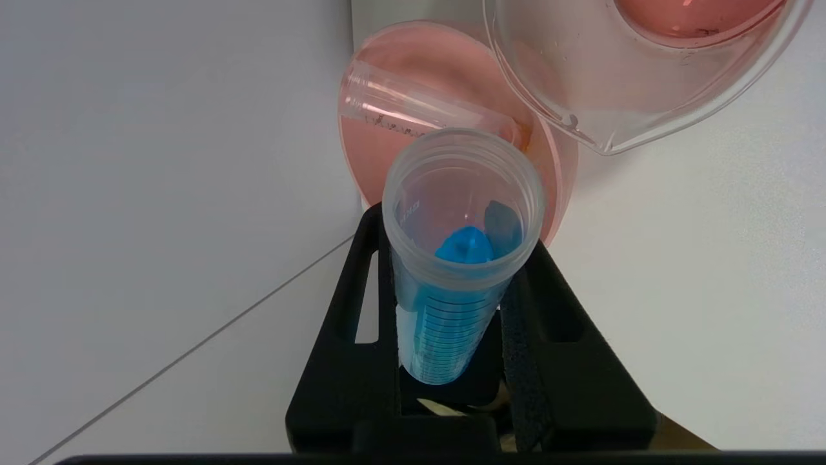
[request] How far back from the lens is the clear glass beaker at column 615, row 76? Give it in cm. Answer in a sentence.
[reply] The photo places the clear glass beaker at column 615, row 76 at a depth of 22.2 cm.
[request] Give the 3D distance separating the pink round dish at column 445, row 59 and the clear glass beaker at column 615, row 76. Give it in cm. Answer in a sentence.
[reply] The direct distance between the pink round dish at column 445, row 59 and the clear glass beaker at column 615, row 76 works out to 9.6 cm.
